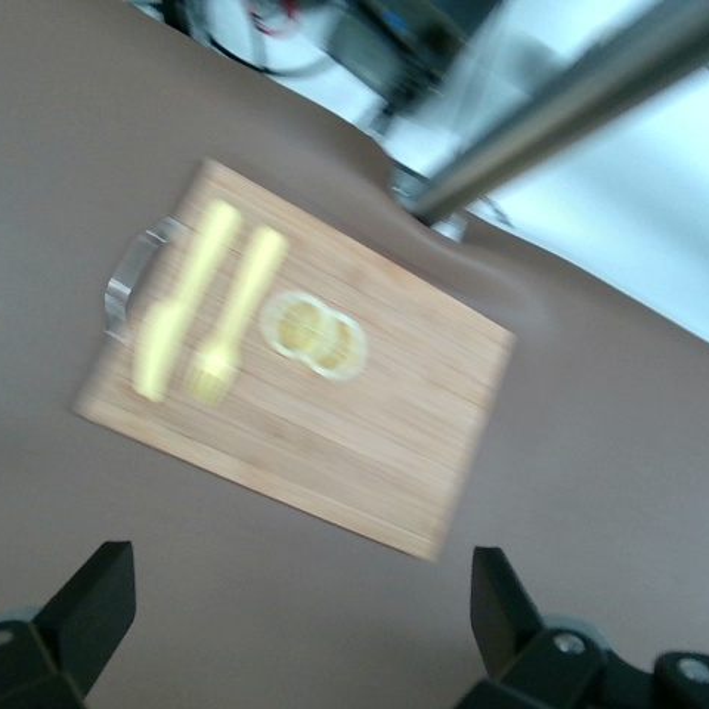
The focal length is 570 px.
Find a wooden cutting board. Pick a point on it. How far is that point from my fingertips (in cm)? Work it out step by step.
Where the fingertips would meet: at (303, 577), depth ≈ 16.4 cm
Wooden cutting board: at (370, 451), depth ≈ 51.3 cm
Forward = object depth − fingertip depth = 51.3 − 16.4 = 34.9 cm
Right of the fingertips ≈ 3.7 cm
Down from the fingertips ≈ 1.9 cm
Straight-line distance = √(forward² + right² + down²) = √(34.9² + 3.7² + 1.9²) = 35.1 cm
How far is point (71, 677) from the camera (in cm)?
11.7
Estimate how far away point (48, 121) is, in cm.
45.4
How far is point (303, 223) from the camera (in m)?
0.510
